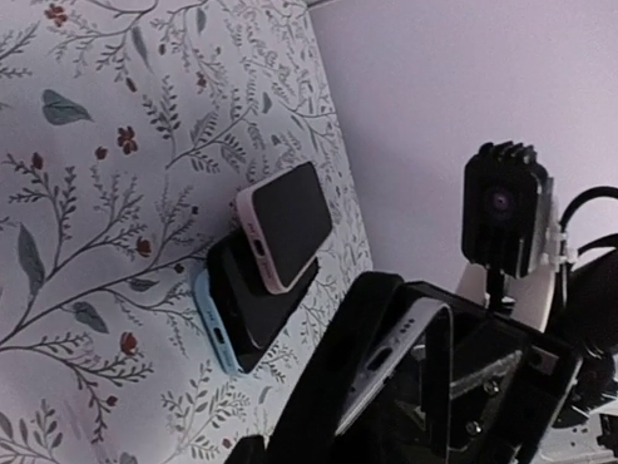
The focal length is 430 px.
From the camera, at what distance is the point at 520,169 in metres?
0.155

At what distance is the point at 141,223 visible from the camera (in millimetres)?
220

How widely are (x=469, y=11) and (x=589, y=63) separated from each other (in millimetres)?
222

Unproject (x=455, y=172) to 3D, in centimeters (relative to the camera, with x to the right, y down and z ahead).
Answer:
(24.6, -10.0, 68.5)

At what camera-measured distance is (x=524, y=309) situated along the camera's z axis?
20.0 cm

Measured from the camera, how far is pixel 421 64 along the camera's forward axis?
2.168ft

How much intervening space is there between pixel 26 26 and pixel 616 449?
0.661m

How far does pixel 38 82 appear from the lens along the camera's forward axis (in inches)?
6.45

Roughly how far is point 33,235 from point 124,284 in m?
0.058

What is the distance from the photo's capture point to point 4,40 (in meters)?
0.145

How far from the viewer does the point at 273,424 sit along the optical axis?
1.005 ft

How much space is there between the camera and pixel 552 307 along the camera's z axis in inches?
8.61

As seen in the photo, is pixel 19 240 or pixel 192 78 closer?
pixel 19 240

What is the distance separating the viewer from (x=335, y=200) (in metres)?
0.573

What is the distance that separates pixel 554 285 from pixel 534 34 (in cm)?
56.5

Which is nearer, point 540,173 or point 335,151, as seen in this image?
point 540,173

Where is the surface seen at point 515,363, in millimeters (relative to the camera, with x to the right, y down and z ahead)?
(92, 58, 170)

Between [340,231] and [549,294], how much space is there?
371 millimetres

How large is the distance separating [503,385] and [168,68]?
274mm

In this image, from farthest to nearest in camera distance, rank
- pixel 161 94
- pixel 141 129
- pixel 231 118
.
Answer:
1. pixel 231 118
2. pixel 161 94
3. pixel 141 129

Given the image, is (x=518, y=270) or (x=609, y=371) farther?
(x=609, y=371)

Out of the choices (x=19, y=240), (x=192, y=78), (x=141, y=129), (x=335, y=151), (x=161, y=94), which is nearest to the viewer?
(x=19, y=240)

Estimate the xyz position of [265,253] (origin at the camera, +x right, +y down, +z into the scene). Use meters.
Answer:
(-0.028, 0.014, 0.275)
